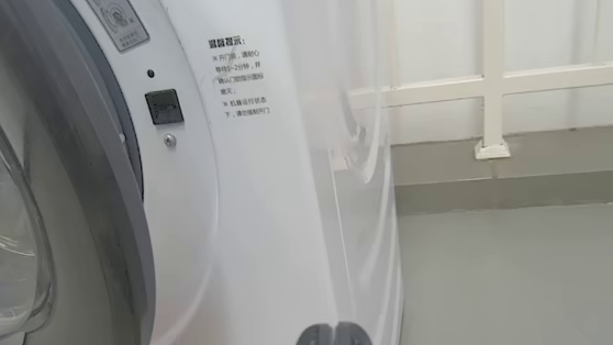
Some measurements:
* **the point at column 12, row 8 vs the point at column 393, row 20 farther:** point at column 393, row 20
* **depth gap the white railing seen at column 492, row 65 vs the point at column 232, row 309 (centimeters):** 62.8
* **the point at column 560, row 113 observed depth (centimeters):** 112.5
